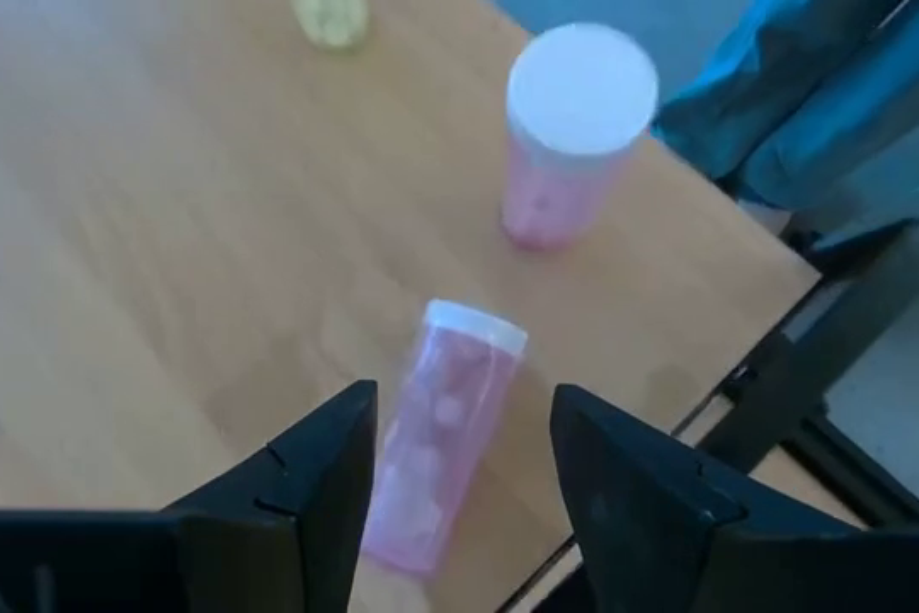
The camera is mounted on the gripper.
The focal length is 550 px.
### Alignment to the pink bottle, two components please: lateral and vertical. Use m.
Shift 0.003 m to the left and 0.022 m down.

### Project the fingertip-to-pink bottle vector onto the approach axis: how long is it? Use m.
Still 0.028 m.

